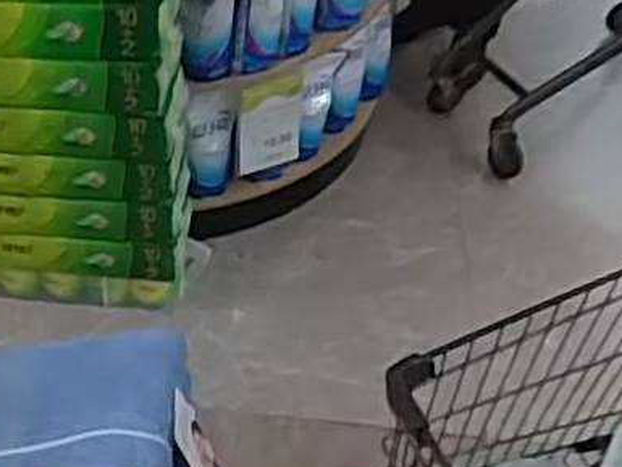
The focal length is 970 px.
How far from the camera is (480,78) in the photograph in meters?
2.932

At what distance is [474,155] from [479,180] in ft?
0.264

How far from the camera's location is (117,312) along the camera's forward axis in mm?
2197

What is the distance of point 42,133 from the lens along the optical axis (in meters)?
1.775

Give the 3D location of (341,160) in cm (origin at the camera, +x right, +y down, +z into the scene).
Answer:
(6.2, -17.8, 257.2)

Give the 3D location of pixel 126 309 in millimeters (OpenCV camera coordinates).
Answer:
(-412, 170, 2179)

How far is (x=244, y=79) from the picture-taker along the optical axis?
211.7 cm

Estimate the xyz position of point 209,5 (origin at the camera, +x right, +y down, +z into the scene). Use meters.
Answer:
(-0.202, -0.438, 1.933)

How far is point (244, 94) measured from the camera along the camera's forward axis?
2150 mm

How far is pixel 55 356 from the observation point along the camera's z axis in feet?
2.091

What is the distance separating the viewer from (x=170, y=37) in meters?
1.807

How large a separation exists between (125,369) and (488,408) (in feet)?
2.294

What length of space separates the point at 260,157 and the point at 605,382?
1.156 metres

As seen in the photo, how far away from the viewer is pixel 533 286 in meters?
2.588

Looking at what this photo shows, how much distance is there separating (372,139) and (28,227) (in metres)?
1.014

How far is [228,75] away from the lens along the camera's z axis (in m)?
2.085

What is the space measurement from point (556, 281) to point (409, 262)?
397mm
